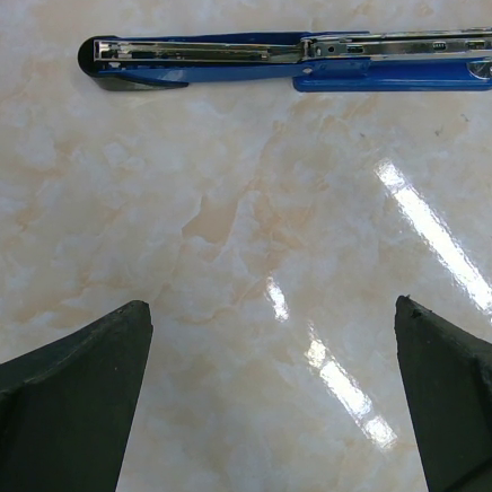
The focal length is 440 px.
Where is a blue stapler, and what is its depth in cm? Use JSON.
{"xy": [438, 59], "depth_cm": 28.9}
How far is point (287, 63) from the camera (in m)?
0.283
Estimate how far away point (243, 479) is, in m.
0.288
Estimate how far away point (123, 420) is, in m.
0.123
